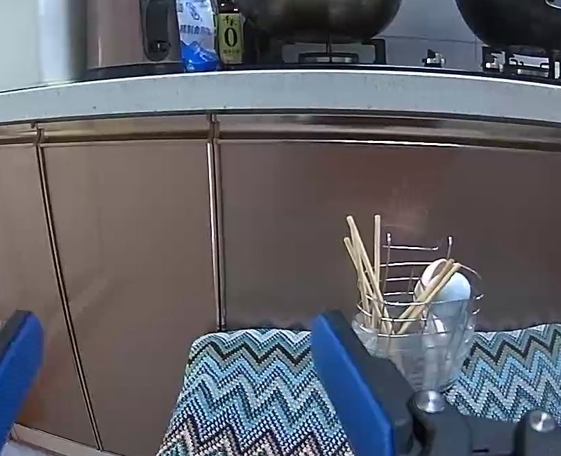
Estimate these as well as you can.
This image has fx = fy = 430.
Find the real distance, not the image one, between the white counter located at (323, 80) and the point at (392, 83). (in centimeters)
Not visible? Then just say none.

8.1

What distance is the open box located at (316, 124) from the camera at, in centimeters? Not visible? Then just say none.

none

